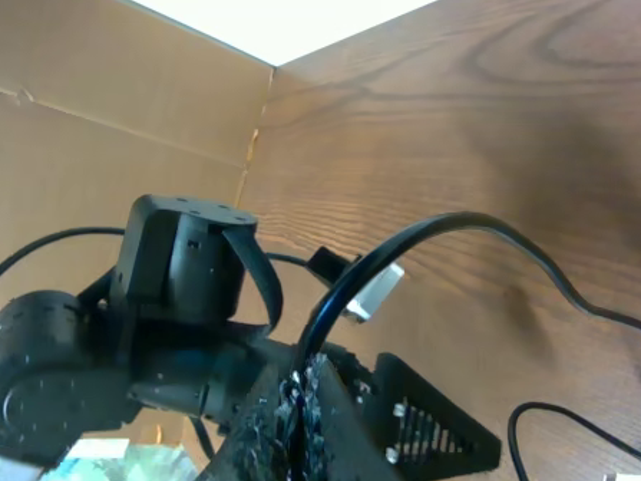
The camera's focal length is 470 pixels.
<question>Range to the cardboard wall at (46,138) in cm? Just the number.</question>
<answer>74.8</answer>
<question>What's the distance from my viewpoint to point (157,148) in cm? Just the number.</question>
<answer>84.9</answer>
<question>depth from camera for point (519,105)
[cm] Just the number.</question>
<answer>46.1</answer>
<question>Is point (488,63) further back in the scene than point (255,151)? (yes/no)</question>
<answer>no</answer>
<question>Estimate the camera's range to point (126,254). [cm] Just the number.</question>
<answer>24.5</answer>
<question>Can you tell how far point (141,273) is from the camera in cm? Just the number.</question>
<answer>24.0</answer>
<question>In this picture, how far from the camera is point (630,165) in cm? Just the number.</question>
<answer>37.1</answer>
